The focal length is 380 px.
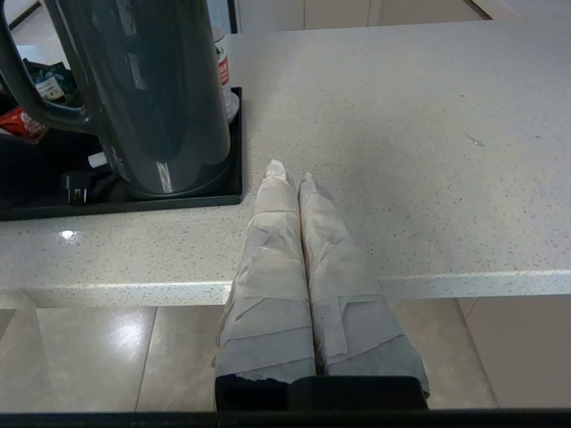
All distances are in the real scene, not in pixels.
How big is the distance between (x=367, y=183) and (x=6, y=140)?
0.406 metres

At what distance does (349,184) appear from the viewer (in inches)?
16.73

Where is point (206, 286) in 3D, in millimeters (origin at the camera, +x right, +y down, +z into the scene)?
(-72, 66, 343)

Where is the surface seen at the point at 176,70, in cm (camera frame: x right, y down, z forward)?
(-9.3, -12.3, 31.9)

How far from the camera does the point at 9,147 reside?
1.354ft

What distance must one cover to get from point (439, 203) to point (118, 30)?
1.108 ft

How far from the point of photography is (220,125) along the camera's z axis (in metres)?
0.391

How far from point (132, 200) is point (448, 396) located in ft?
3.555

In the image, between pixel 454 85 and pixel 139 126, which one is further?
pixel 454 85

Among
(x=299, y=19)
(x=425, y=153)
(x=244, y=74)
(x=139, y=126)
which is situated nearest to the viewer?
(x=139, y=126)

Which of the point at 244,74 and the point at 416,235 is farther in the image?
the point at 244,74

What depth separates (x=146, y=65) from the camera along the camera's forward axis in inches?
11.96

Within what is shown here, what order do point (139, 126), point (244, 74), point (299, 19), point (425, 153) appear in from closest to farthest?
point (139, 126), point (425, 153), point (244, 74), point (299, 19)

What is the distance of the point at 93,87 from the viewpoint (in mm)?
316

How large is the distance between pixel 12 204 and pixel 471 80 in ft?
2.046

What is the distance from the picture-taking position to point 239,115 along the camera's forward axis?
503 mm

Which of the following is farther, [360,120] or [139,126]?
[360,120]

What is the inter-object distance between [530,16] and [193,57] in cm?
69.1

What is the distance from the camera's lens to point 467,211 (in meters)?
0.396

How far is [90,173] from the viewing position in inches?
16.23

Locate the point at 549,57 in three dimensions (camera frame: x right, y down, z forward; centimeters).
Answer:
(40.8, -24.2, 60.5)

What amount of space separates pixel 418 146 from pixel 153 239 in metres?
0.324

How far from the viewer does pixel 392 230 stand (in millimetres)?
380
